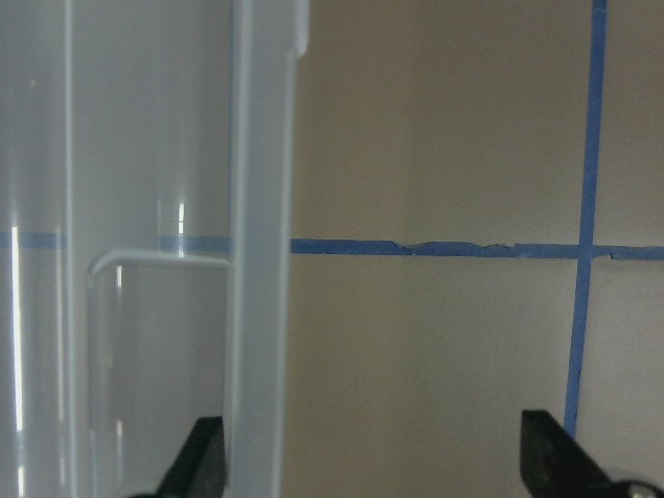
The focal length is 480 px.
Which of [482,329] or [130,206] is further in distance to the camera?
[482,329]

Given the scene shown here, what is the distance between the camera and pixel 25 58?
301 mm

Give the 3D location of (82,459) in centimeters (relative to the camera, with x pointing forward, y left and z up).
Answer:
(33.4, 17.2, -14.5)

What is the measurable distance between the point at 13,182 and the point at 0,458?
0.188m

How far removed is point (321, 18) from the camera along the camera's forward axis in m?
0.309

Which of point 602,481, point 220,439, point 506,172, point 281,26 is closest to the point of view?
point 602,481

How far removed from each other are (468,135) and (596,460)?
0.853 ft

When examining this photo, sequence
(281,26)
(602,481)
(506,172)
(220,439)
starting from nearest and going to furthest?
(602,481) → (220,439) → (281,26) → (506,172)

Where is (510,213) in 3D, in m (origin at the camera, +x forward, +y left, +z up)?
(0.332, -0.123, 0.024)

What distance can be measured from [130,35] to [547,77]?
27.3 centimetres

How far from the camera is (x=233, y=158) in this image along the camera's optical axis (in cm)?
31.6

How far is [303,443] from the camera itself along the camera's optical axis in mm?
342

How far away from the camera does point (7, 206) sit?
311 mm

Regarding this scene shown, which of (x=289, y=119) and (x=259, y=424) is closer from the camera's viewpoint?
(x=289, y=119)

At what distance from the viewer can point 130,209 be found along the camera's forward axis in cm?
31.6

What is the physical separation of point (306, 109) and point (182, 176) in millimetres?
92

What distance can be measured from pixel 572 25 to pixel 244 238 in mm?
262

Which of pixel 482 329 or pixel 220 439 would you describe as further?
pixel 482 329

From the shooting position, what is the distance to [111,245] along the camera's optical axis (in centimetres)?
31.8

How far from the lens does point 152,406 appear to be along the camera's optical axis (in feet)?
1.091

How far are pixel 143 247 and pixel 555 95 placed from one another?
0.294m

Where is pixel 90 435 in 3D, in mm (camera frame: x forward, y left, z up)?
(333, 165, -128)

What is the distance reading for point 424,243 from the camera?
331 millimetres
